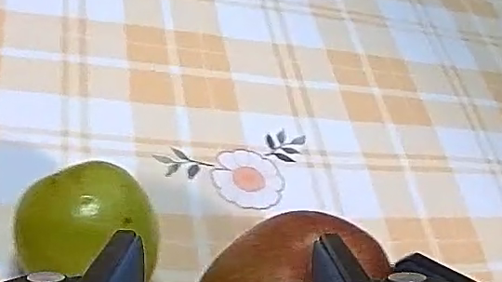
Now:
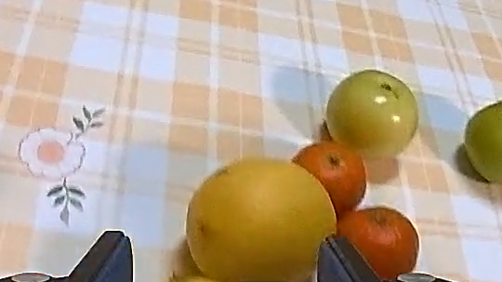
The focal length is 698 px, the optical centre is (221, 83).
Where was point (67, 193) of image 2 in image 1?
out of view
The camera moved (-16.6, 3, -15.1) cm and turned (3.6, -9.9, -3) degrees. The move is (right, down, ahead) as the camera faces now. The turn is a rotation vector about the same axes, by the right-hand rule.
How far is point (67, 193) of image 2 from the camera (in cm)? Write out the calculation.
Same point in image 1: out of view, so can't triangulate
Depth ≈ 30.5 cm
